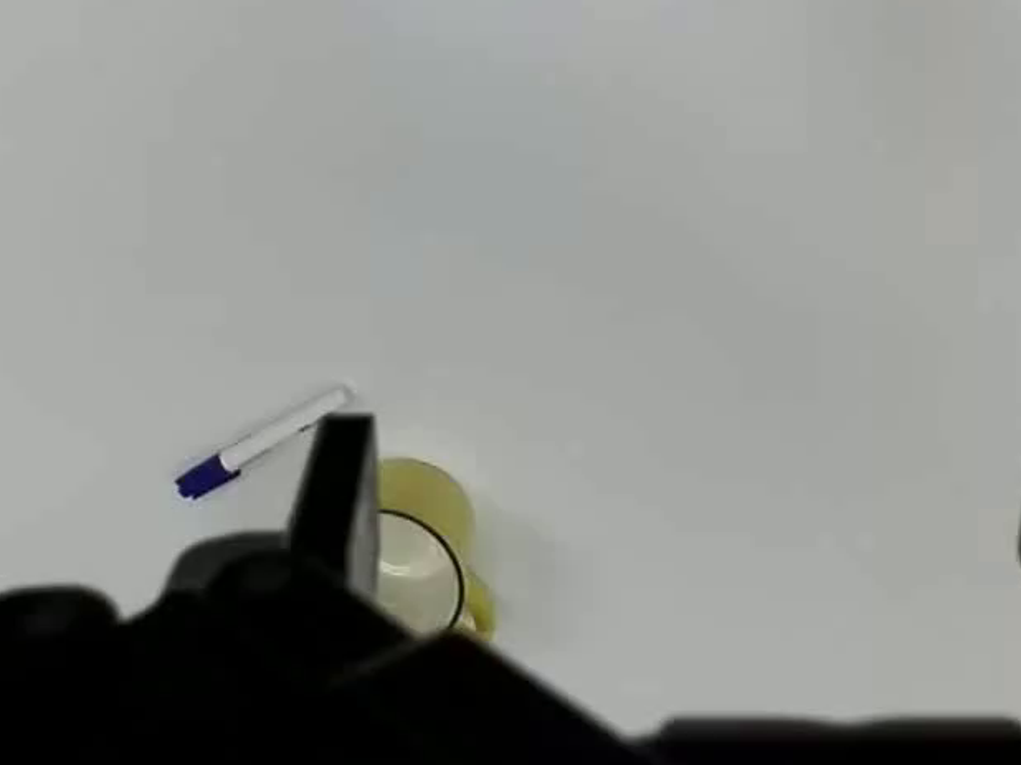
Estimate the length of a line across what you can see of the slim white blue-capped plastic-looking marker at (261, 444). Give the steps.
True size ≈ 13.5 cm
Opposite edges: (178, 492), (351, 394)
Apparent size = √((351 − 178)² + (492 − 394)²) = 199 px
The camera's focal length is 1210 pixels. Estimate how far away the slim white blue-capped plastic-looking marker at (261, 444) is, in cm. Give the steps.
Depth = focal length × true size ÷ apparent size = 1210 × 13.5 ÷ 199 = 82.1 cm
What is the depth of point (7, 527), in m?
0.818
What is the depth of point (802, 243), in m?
0.702
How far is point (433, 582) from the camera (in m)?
0.759
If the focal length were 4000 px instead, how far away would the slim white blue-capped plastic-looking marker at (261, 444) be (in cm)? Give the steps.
Depth = focal length × true size ÷ apparent size = 4000 × 13.5 ÷ 199 = 271.4 cm
